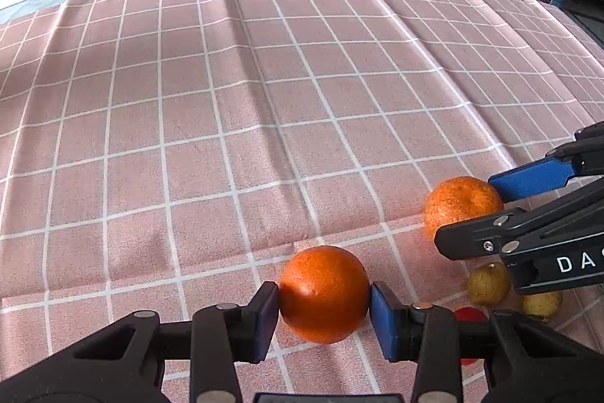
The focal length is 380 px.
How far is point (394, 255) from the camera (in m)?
0.202
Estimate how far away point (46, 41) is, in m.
0.258
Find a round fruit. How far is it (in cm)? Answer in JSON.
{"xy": [324, 288], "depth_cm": 14.1}
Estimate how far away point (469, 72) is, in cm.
32.2
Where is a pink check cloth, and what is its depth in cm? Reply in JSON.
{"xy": [125, 152], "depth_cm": 20.8}
